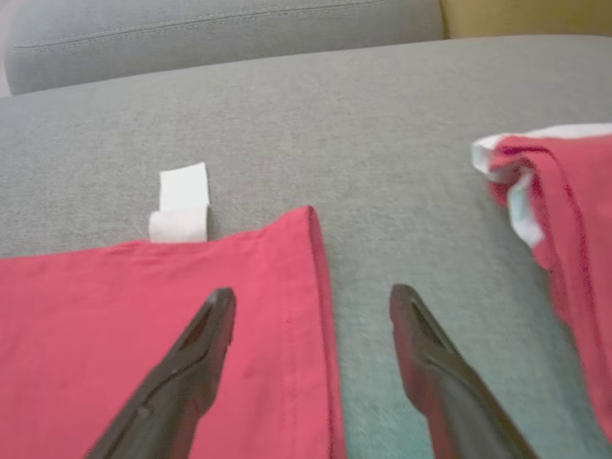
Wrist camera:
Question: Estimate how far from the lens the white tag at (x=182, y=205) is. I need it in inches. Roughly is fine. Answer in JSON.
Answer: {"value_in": 8}

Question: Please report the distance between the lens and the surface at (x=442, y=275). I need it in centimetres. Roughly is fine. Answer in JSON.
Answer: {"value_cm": 17}

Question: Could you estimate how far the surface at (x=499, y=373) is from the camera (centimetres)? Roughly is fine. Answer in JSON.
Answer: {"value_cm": 14}

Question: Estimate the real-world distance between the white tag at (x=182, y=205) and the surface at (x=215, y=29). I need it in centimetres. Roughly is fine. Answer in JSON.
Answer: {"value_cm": 33}

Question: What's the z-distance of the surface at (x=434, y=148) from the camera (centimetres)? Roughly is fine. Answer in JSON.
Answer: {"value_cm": 22}

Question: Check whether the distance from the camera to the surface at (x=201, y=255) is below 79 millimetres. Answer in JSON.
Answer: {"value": false}

